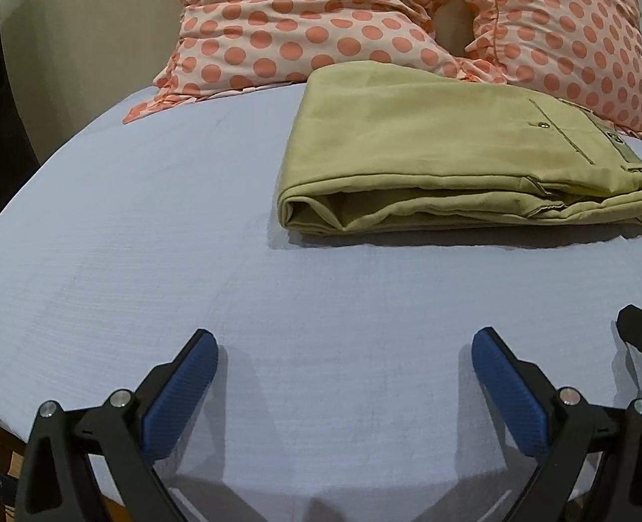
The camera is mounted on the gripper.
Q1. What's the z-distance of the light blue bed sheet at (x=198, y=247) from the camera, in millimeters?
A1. 158 mm

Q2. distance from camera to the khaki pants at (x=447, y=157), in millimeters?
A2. 143 mm

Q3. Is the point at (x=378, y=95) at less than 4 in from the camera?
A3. no

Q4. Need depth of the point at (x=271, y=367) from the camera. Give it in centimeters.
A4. 11.3 cm

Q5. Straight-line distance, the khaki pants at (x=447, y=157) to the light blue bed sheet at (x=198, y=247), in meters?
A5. 0.141 m

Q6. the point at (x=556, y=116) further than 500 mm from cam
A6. no

